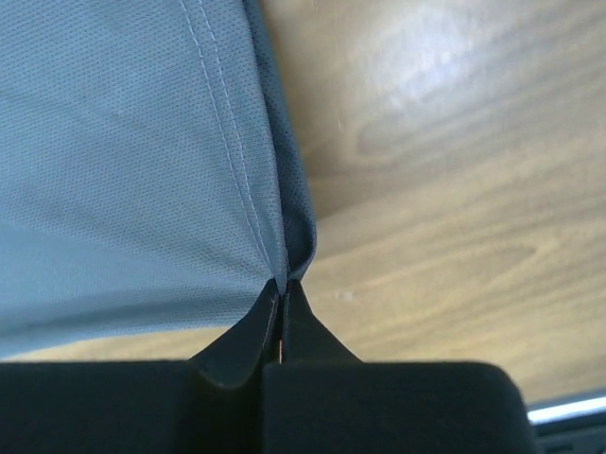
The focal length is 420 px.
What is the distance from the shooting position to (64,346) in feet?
0.733

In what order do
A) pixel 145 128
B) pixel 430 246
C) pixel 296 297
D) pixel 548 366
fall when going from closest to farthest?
pixel 296 297
pixel 145 128
pixel 430 246
pixel 548 366

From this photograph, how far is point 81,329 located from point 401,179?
0.552ft

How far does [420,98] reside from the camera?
0.141 m

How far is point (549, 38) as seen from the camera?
0.424 feet

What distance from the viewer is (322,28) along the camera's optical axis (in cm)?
12.9

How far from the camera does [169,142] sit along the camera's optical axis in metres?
0.157

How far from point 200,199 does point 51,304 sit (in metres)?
0.099

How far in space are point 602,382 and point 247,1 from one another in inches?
10.20

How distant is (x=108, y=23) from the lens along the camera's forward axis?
137 mm

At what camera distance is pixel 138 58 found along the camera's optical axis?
0.143 meters

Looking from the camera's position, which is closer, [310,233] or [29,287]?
[310,233]

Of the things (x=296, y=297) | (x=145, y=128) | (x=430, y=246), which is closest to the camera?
(x=296, y=297)

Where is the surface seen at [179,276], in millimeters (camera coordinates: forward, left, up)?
(182, 54, -22)

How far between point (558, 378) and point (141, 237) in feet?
0.751

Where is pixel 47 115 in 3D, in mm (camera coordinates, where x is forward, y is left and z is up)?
(156, 97, 42)

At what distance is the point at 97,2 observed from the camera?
132mm

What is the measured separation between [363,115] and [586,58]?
0.236ft

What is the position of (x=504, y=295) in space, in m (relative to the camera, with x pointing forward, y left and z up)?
(0.192, -0.093, -0.032)

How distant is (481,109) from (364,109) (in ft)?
0.131

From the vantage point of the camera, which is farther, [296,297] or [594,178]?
[594,178]

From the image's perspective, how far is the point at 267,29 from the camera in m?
0.130
